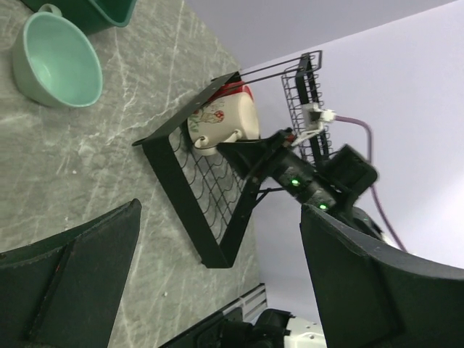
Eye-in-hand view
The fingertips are 24.7 cm off the table.
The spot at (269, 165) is 18.6 cm above the table.
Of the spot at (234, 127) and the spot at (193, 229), the spot at (234, 127) is higher.
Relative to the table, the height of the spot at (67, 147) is 0.0 cm.
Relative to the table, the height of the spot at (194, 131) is 4.2 cm.
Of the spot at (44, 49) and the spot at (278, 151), the spot at (278, 151) is higher.
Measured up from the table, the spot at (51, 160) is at 0.0 cm.
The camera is 31.8 cm above the table.
